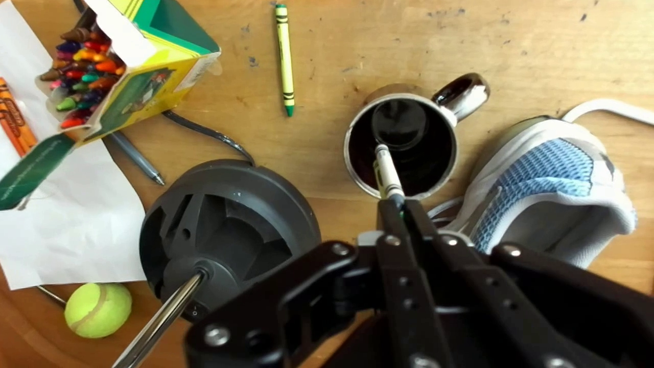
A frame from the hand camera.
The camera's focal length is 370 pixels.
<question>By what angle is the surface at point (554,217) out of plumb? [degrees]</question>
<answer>57 deg</answer>
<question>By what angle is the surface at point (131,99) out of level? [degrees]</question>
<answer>88 deg</answer>
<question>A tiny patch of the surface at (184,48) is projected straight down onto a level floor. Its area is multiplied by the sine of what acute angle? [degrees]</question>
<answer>0 deg</answer>
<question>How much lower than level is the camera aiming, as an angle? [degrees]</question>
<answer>66 deg</answer>
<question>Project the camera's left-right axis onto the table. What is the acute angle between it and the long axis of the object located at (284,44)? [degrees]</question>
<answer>88 deg</answer>
